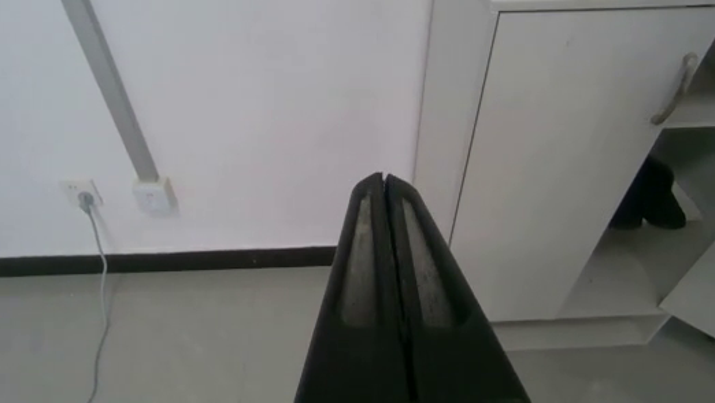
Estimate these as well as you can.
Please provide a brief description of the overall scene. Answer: The photo shows an indoor area with a white wall, a dark baseboard and a pale grey floor. A white cabinet with open shelving stands on the right, while a cable is plugged into a wall socket on the left. The black jaws of a gripper extend into the view from the bottom centre.
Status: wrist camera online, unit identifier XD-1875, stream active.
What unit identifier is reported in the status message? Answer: The identifier is XD-1875.
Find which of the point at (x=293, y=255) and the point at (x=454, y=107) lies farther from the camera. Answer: the point at (x=293, y=255)
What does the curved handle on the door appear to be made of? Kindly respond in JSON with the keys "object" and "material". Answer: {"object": "door handle", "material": "metal"}
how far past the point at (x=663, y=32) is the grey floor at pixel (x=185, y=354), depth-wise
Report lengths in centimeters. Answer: about 42.7cm
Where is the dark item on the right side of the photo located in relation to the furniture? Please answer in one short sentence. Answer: The dark item is on a shelf inside the white cabinet.
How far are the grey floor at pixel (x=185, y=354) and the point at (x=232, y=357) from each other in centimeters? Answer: about 9.7cm
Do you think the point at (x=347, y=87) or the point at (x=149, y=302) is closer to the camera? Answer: the point at (x=347, y=87)
